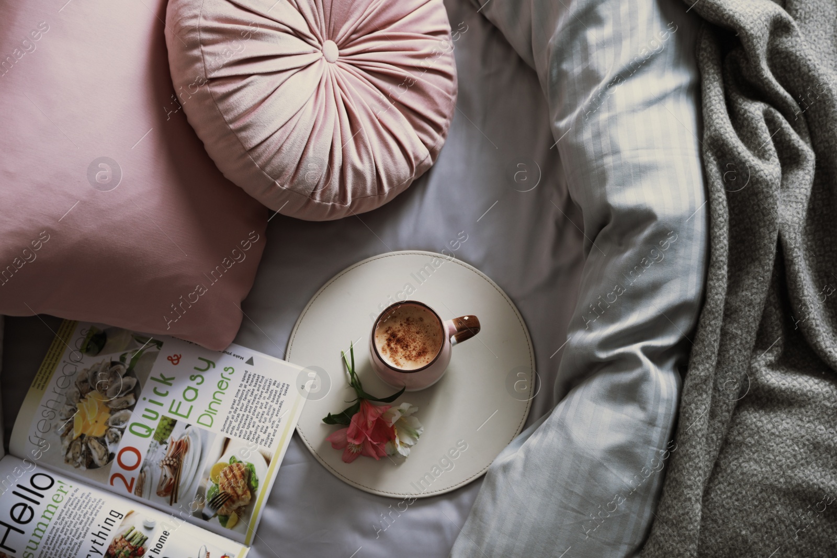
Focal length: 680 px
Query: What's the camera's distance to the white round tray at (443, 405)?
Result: around 29.4 inches
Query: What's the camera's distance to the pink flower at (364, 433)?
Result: around 28.2 inches
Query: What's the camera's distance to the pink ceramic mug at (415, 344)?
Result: around 27.8 inches
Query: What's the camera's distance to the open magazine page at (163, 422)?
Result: around 29.6 inches
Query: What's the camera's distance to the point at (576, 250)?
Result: around 30.8 inches
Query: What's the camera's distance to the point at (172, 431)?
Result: around 29.5 inches
